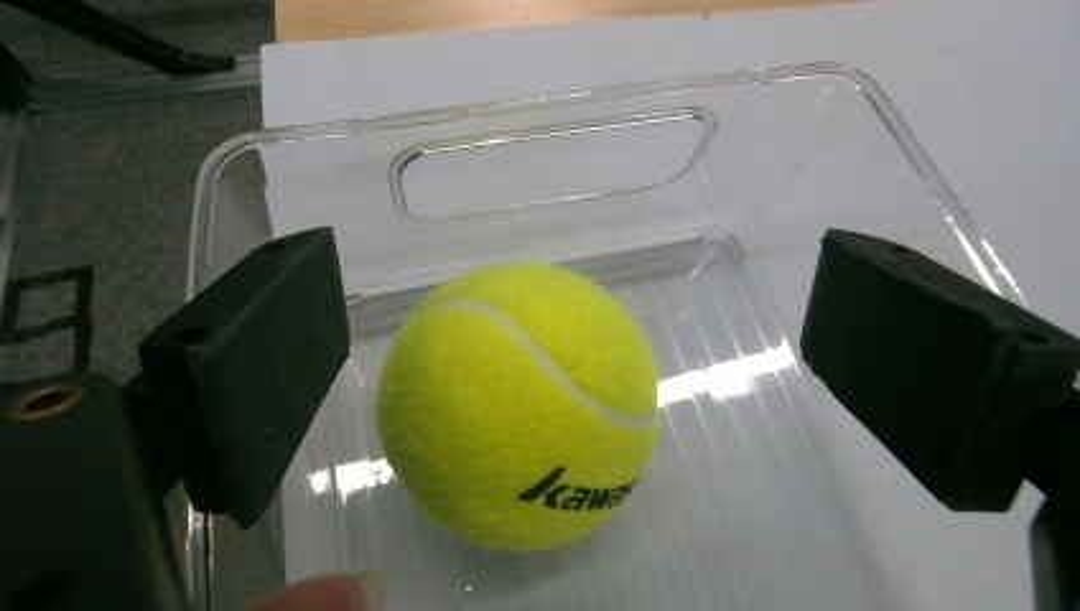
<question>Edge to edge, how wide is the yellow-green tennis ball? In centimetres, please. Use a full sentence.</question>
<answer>Width-wise, the yellow-green tennis ball comes in at 5.9 cm.</answer>
